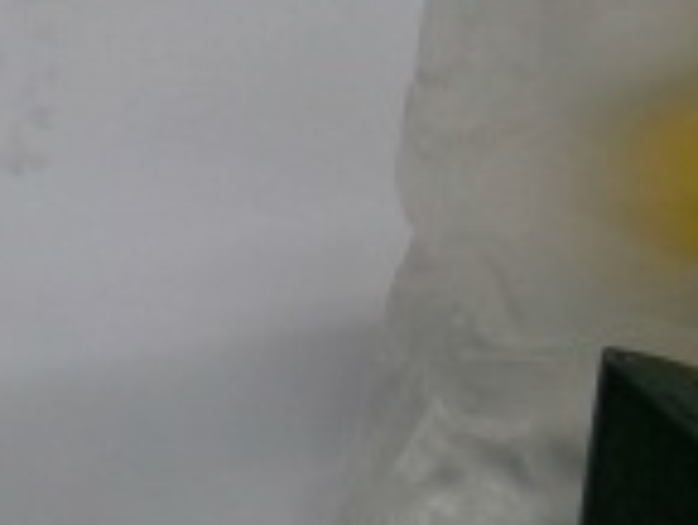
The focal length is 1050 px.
Question: Does the gap between the lens and the spot at (204, 122) exceed 10 centimetres? Answer yes or no.
Answer: yes

Question: How far into the scene is the spot at (377, 325), counting from the camera in centimetres? Just the number.
Answer: 25.4

Question: Does the spot at (151, 118) appear closer to the camera than the spot at (209, 325) in this picture? Answer yes or no.
Answer: no

Question: Check: the spot at (50, 469) nearer than 9 centimetres to camera? Answer yes or no.
Answer: no

Question: Now find how far the spot at (377, 40) is from the spot at (151, 118). (in centimetres) Just the number.
Answer: 9.6

Question: Where along the depth axis is the spot at (262, 262), counting from the camera in centimetres? Just the number.
Answer: 26.2

Question: Taking depth into account, what's the distance between the spot at (262, 262) and the spot at (50, 469) in centimetres? Just the number.
Answer: 8.4

Question: How far off is the spot at (377, 40) from whoever took this picture in centimetres? Just the number.
Answer: 36.2

